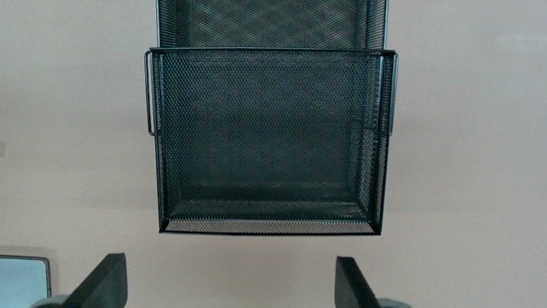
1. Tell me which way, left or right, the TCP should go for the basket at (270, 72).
Confirmed: right.
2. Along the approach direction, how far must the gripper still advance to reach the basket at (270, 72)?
14.0 inches in the pointing direction.
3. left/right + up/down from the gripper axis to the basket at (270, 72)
Move the gripper 1.3 inches right and 4.2 inches up.
